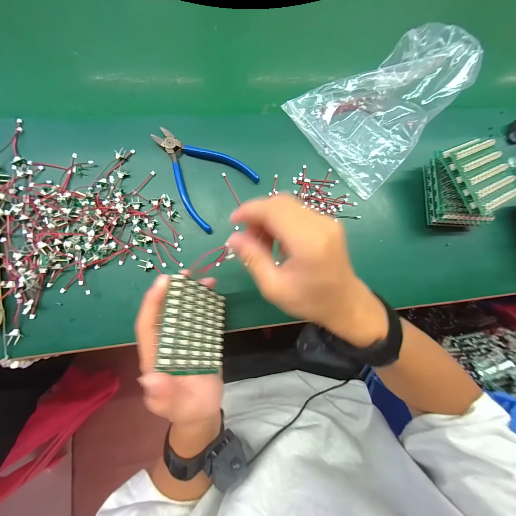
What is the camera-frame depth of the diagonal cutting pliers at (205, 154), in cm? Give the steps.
Opposite edges: (160, 127), (211, 233)
True size across the line of sight ≈ 15.5 cm
Apparent size = √((211 − 160)² + (233 − 127)²) = 118 px
Focal length ≈ 220 px
Depth = focal length × true size / apparent size = 220 × 15.5 / 118 = 28.9 cm
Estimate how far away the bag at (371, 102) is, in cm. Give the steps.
Opposite edges: (320, 155), (461, 27)
True size across the line of sight ≈ 25.7 cm
Apparent size = √((461 − 320)² + (155 − 27)²) = 190 px
Depth = focal length × true size / apparent size = 220 × 25.7 / 190 = 29.8 cm
